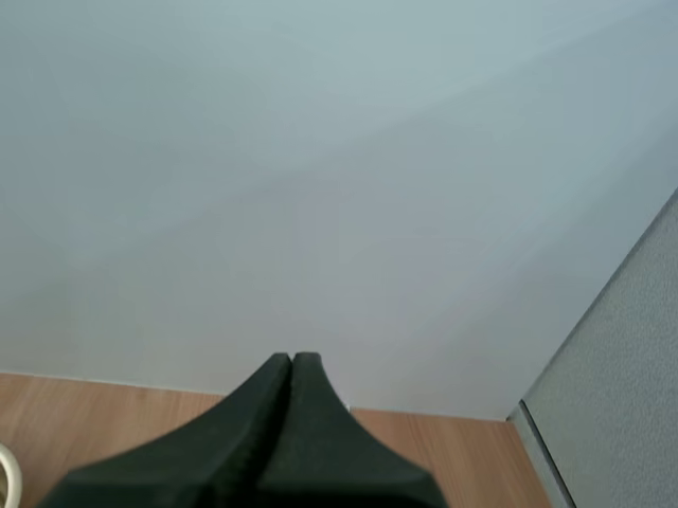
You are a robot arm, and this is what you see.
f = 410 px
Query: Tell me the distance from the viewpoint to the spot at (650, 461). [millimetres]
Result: 422 mm
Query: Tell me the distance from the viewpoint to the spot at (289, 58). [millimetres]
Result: 325 mm
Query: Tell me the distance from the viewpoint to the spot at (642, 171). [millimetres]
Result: 408 mm
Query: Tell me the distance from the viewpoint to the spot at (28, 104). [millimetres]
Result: 332 mm
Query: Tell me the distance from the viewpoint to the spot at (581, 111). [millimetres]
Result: 367 mm
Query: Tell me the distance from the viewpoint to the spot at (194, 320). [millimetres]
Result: 481 mm
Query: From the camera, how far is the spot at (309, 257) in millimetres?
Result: 439 mm
